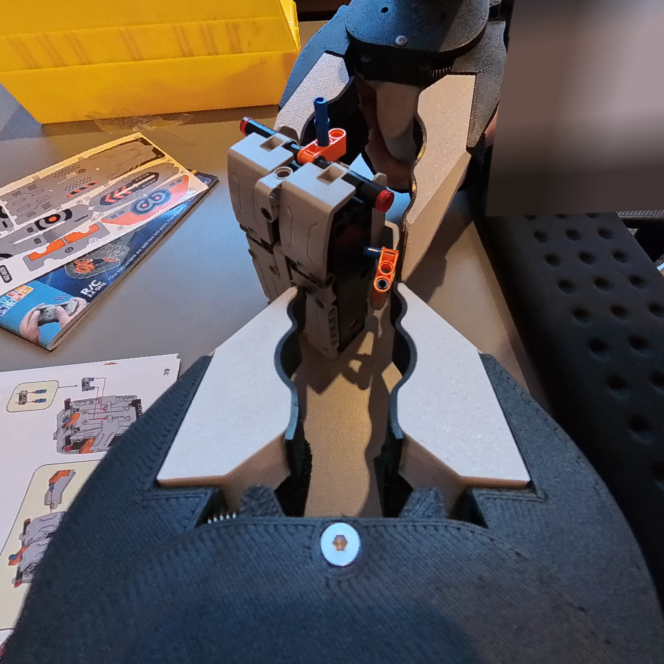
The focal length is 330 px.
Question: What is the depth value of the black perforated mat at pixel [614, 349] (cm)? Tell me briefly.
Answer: About 17.4cm.

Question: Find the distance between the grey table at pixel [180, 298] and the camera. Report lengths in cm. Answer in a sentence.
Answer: The depth is 23.7cm.

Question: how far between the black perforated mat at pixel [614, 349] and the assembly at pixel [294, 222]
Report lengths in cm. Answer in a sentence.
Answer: I get 18.7cm.

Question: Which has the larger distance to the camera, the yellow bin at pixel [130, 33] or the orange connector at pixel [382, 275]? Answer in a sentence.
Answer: It's the yellow bin.

